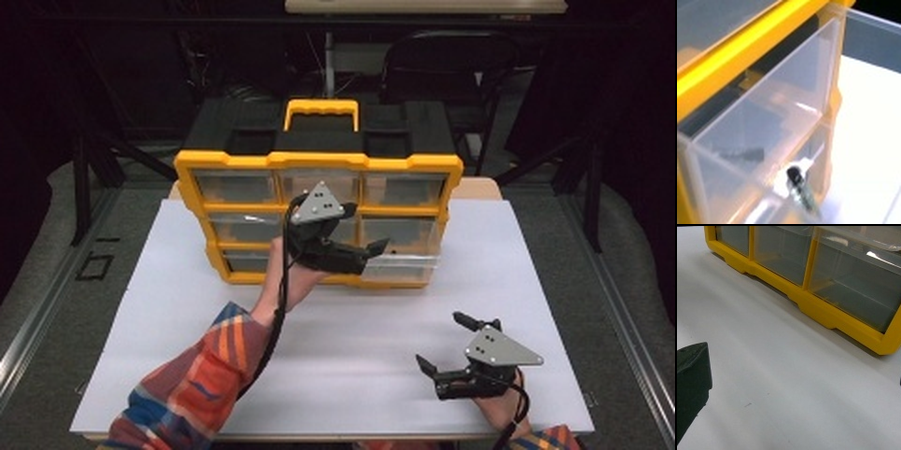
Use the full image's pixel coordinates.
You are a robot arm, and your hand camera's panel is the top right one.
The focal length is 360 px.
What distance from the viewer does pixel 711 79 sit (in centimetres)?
13.1

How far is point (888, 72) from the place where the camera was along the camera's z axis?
0.201m

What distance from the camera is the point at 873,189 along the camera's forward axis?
354mm

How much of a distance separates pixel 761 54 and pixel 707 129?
0.041 m

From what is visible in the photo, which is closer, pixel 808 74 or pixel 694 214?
pixel 694 214

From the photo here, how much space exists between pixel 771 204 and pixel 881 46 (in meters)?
0.113

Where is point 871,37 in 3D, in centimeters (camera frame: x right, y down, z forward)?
(4.4, -4.0, 19.4)

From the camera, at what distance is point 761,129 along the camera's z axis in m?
0.173

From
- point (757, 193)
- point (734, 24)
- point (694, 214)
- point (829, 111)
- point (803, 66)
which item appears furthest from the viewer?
point (829, 111)

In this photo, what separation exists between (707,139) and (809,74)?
7.9cm

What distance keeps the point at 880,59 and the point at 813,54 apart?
3.8cm

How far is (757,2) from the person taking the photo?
14.8 cm

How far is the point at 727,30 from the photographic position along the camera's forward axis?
13.7cm

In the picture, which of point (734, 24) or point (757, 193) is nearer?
point (757, 193)

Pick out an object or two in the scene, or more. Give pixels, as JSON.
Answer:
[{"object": "screw", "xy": [798, 186]}]

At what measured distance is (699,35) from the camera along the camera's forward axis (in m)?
0.125

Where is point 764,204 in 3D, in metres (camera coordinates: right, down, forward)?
(-0.008, 0.031, 0.123)

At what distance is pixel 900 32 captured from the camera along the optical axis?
0.597 feet
